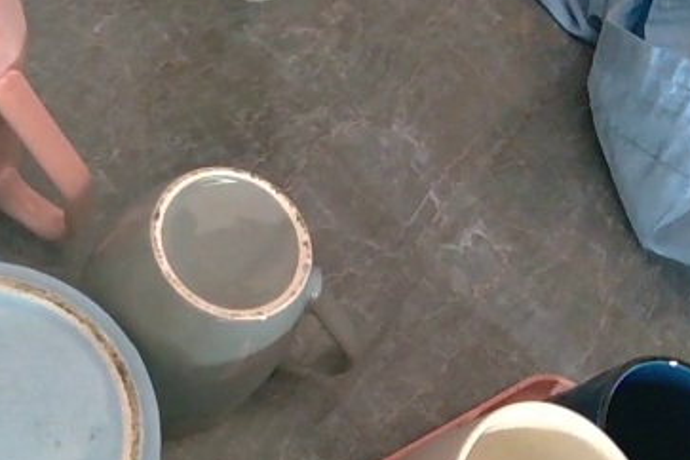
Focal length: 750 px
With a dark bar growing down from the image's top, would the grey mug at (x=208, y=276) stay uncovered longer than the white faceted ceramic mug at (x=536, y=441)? no
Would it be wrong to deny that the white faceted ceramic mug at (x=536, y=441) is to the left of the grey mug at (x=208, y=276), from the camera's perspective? no
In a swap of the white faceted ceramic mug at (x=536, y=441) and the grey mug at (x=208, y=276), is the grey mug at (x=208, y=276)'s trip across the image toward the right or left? right
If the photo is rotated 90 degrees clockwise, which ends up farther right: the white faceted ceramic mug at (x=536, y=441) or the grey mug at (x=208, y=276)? the grey mug
